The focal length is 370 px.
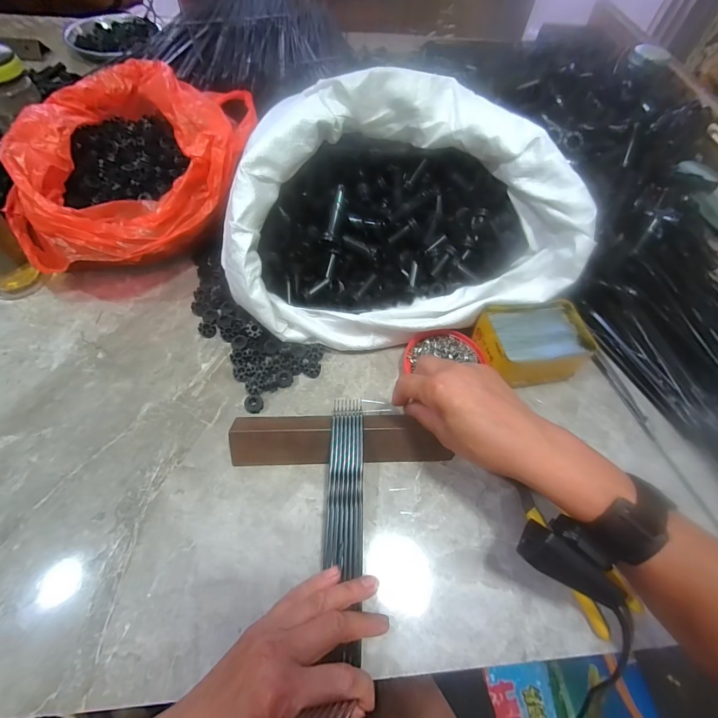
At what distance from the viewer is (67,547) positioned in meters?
0.318

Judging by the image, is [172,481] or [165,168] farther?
[165,168]

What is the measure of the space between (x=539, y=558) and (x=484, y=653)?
10.2 centimetres

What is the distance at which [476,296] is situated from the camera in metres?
0.407

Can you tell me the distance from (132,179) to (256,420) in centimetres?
35.3

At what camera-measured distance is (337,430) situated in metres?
0.357

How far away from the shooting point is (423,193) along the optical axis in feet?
1.422

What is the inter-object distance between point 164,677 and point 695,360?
61.7cm

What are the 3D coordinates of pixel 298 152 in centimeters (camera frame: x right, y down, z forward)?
(-6.1, -20.9, 37.4)

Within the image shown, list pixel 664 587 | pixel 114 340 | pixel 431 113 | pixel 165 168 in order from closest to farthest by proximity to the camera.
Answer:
1. pixel 664 587
2. pixel 431 113
3. pixel 114 340
4. pixel 165 168

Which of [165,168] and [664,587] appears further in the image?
[165,168]

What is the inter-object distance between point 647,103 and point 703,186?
0.485 ft

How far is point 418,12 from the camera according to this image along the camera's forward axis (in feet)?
5.021

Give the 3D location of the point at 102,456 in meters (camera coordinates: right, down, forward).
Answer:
(-0.251, 0.095, 0.362)

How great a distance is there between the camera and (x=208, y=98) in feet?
1.567

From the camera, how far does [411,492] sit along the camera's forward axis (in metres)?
0.360

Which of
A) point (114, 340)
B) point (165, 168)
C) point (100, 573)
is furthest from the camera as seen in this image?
point (165, 168)

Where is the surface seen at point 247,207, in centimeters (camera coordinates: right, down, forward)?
(-10.9, -14.8, 36.2)

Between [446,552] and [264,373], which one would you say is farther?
[264,373]

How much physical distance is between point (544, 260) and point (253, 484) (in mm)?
380

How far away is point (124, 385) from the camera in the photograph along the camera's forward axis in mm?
401

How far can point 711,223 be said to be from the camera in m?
0.526

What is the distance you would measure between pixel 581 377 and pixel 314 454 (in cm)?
32.6
